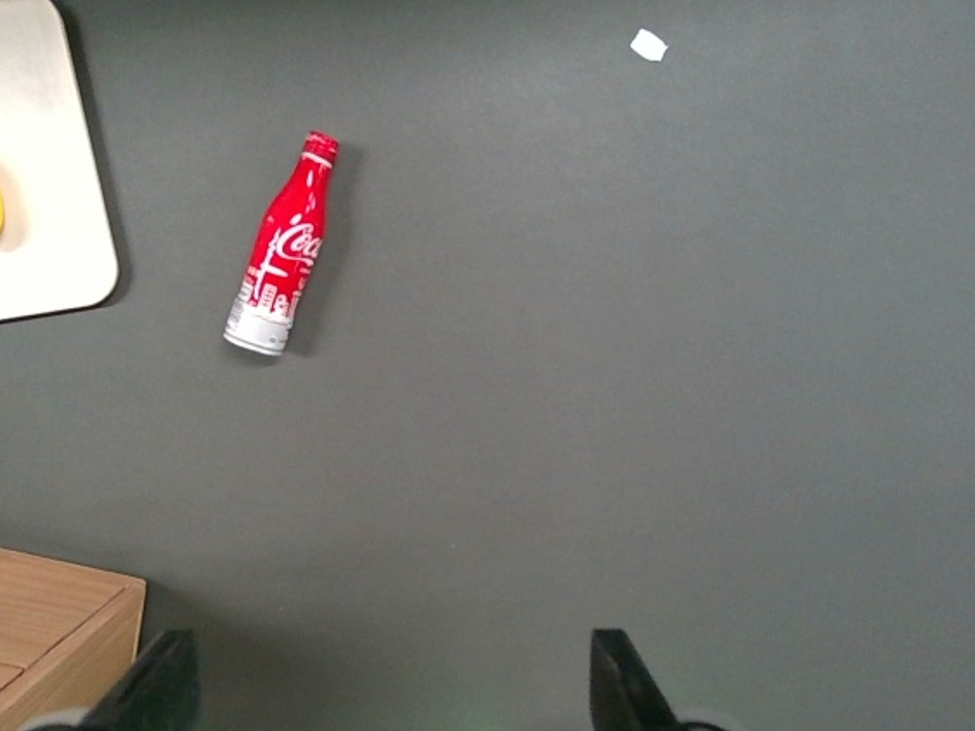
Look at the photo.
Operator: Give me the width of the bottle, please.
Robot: about 51 millimeters
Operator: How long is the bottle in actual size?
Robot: about 191 millimeters
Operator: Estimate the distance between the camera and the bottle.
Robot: about 558 millimeters
